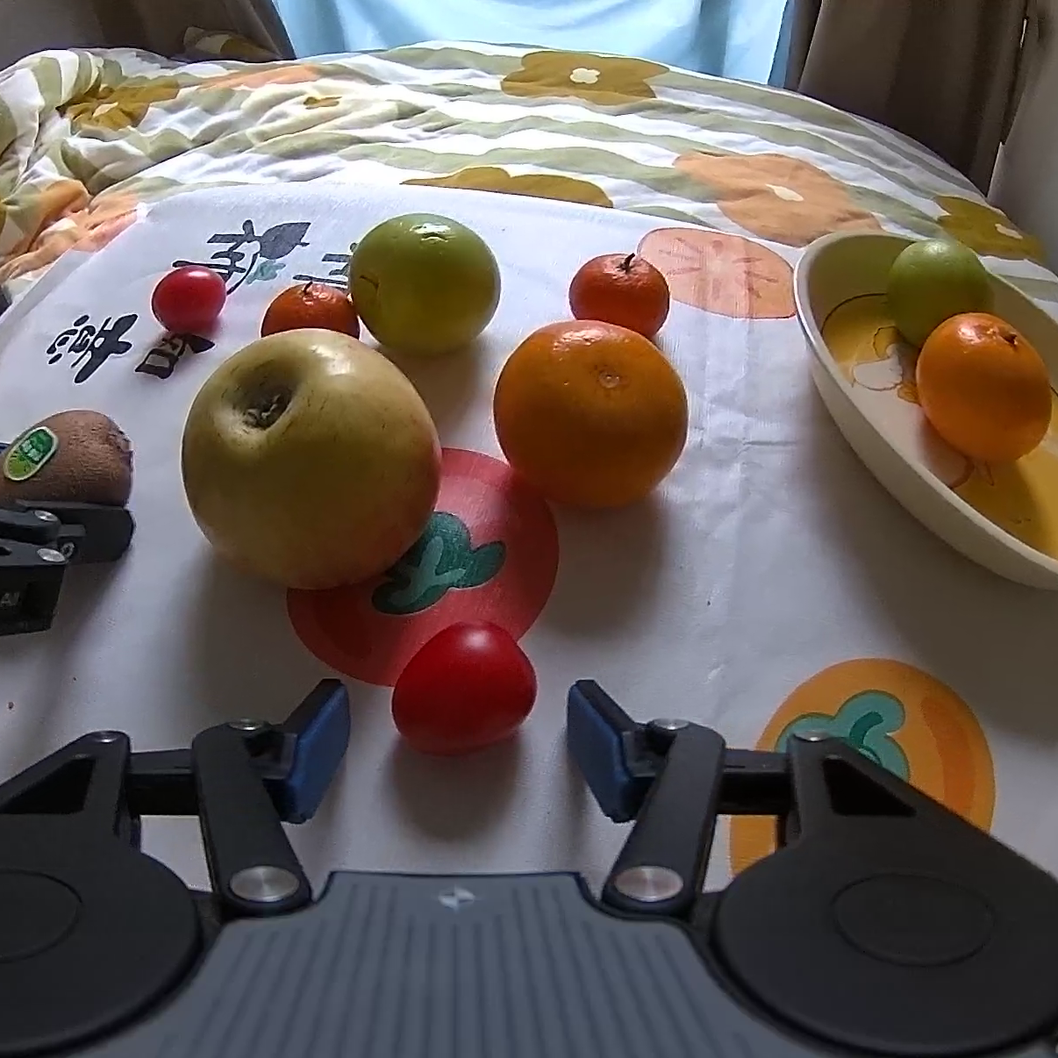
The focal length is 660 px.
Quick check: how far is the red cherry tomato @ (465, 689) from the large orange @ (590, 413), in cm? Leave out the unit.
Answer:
8.0
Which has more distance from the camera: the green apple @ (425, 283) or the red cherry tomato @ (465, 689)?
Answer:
green apple
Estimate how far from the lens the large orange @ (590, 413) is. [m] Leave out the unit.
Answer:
0.171
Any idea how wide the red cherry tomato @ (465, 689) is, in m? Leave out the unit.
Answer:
0.034
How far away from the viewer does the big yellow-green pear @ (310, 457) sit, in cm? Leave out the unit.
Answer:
15.0
